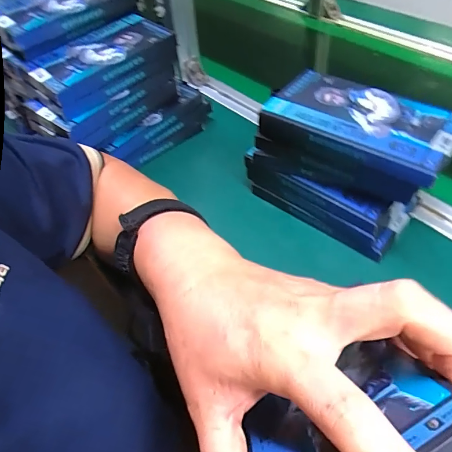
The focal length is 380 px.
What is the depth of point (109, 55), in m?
0.431
